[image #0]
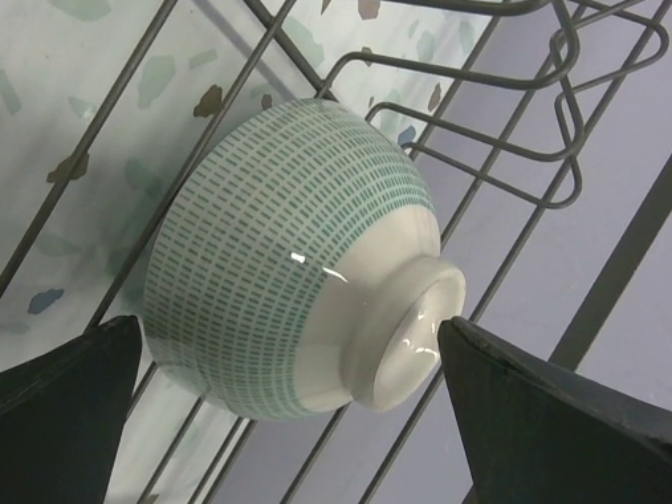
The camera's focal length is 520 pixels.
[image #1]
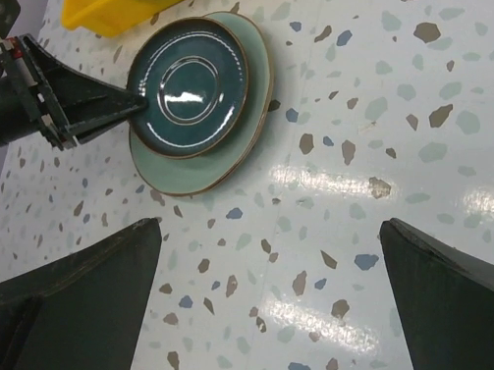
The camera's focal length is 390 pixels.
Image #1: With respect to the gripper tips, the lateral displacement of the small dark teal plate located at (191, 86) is 79 millimeters to the left.
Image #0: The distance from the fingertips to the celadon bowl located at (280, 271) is 21 millimeters.
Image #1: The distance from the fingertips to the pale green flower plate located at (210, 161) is 240 millimeters.
